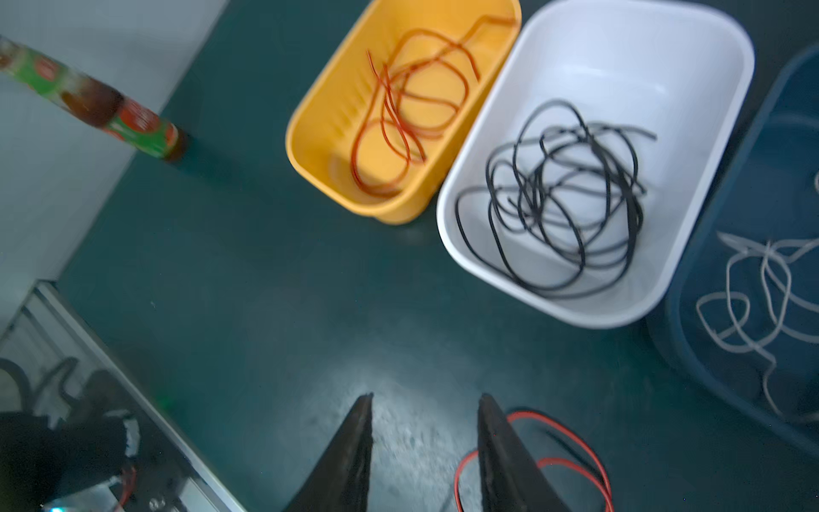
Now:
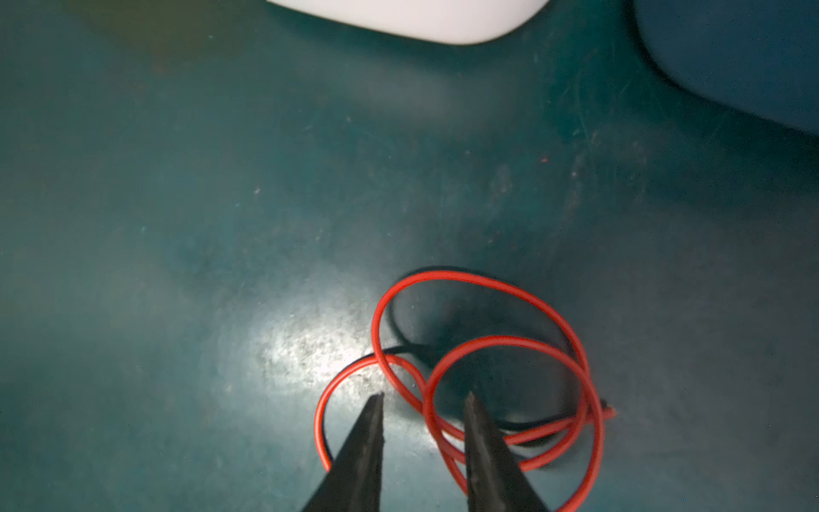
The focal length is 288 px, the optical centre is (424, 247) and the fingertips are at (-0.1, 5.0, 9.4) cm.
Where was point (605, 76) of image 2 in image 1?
[631, 343]
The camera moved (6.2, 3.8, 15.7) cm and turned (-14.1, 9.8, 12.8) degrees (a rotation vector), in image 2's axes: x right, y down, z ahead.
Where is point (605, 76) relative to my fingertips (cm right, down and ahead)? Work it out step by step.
Same point in image 1: (631, 343)
Lens distortion: small, but non-square pixels can throw off triangulation
Depth ≈ 11.1 cm
Right of the camera ≈ 6.9 cm
Down from the camera ≈ -6.2 cm
From the fingertips = (right, down, depth) - fingertips = (6.9, -6.2, 11.1) - (-0.1, 5.0, 9.4) = (7.0, -11.2, 1.7) cm
Would the fingertips close on that exact spot? no
